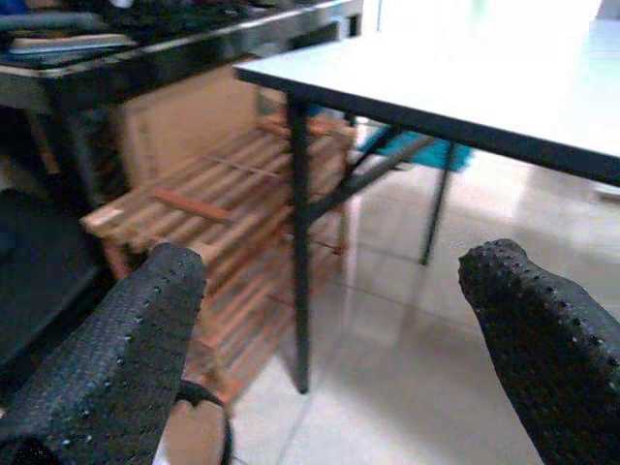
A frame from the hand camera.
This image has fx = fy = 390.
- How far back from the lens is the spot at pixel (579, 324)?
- 6.5 cm.
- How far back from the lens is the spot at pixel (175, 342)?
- 8.1 cm.
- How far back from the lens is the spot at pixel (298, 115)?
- 50.2 cm.
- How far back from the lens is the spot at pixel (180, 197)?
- 66.4 cm.
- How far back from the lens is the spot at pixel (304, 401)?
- 84.7 cm.
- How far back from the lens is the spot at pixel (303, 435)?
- 79.6 cm.
